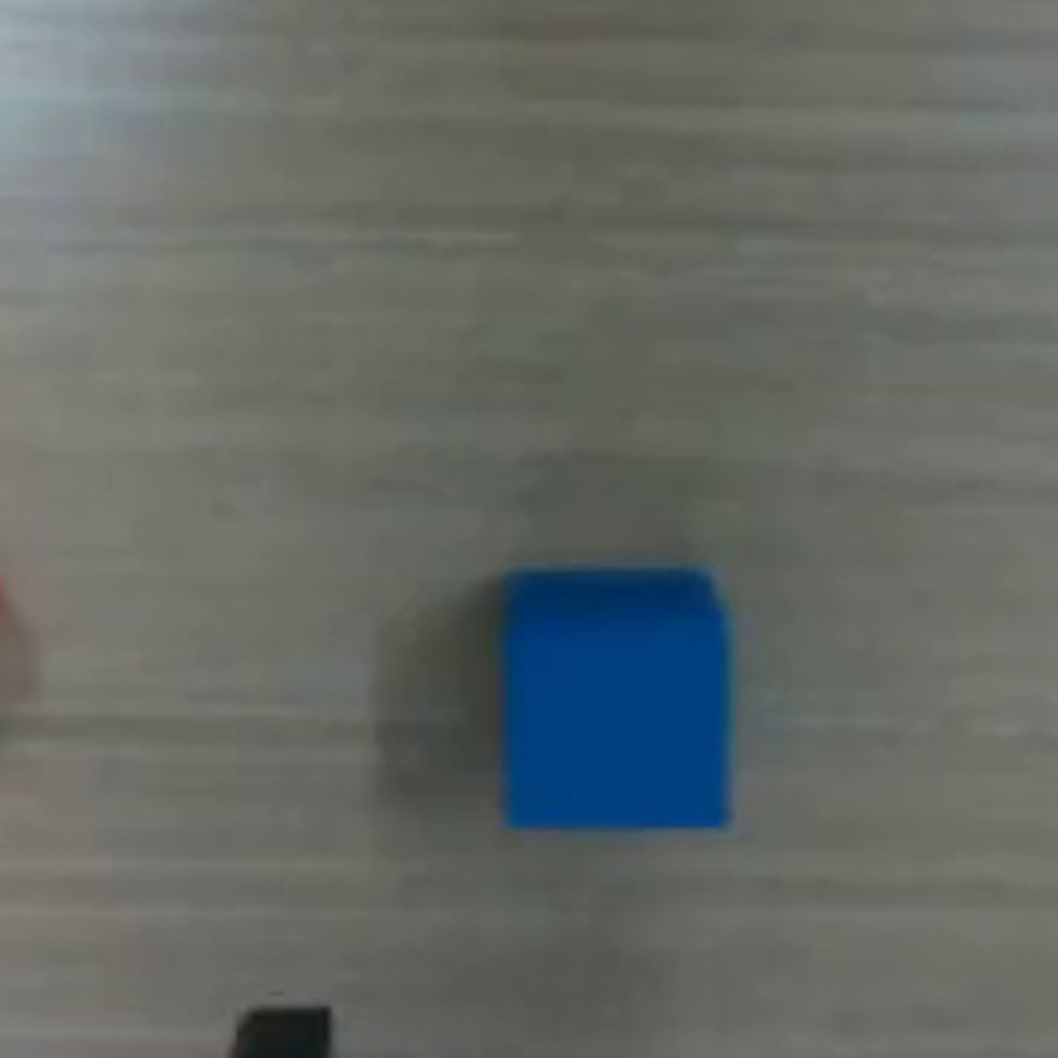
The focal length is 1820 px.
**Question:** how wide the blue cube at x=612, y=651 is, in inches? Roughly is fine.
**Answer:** 1 inch

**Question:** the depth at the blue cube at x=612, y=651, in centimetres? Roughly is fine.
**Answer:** 21 centimetres

